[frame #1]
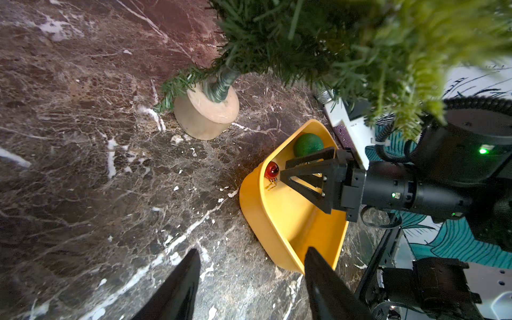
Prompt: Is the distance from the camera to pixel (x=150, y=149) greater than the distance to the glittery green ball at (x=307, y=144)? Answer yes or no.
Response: no

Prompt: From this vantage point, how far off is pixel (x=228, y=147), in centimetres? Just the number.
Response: 27.7

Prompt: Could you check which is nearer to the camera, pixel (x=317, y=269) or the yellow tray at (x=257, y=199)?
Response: pixel (x=317, y=269)

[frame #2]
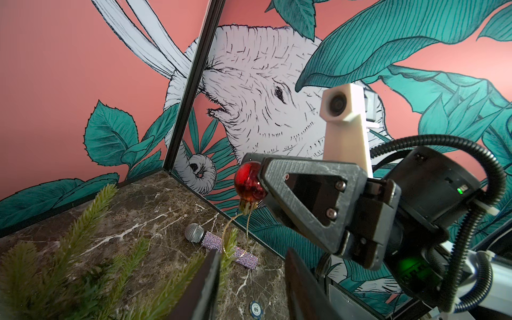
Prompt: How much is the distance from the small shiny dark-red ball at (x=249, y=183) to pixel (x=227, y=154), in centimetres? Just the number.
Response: 60.5

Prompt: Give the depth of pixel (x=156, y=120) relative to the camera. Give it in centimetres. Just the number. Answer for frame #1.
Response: 22.1

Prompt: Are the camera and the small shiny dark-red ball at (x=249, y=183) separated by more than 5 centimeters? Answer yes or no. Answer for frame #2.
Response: yes

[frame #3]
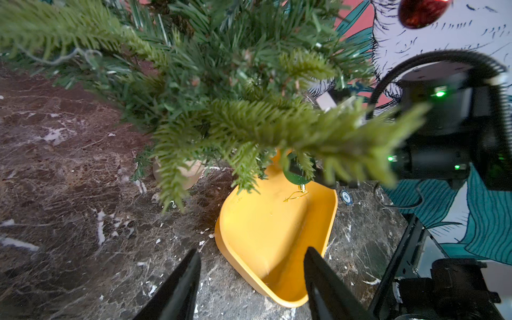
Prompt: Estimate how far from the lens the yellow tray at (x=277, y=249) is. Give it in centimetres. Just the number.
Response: 30.9

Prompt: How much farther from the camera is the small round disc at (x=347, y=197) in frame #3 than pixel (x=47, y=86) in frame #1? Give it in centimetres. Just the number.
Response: 30.2

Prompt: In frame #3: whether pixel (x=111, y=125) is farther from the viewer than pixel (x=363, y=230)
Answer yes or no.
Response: no

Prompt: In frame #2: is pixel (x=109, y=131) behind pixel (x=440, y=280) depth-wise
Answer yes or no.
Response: yes

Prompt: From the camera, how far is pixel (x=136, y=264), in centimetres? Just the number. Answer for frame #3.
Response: 22.3

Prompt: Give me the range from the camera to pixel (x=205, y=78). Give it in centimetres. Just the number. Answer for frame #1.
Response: 20.7

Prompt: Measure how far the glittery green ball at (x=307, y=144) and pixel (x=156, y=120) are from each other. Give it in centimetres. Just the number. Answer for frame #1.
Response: 24.6

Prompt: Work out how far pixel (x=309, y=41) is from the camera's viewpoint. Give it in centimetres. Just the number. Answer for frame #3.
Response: 10.3

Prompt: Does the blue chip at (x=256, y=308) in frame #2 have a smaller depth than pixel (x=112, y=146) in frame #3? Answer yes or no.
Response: no

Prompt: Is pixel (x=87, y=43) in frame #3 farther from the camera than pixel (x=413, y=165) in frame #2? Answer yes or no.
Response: no

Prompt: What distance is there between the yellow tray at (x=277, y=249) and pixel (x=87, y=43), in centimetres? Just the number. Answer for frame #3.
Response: 32.5

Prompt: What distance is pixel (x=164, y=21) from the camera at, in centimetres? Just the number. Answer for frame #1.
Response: 28.0

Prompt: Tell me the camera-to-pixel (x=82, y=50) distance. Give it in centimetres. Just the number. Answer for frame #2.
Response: 37.7

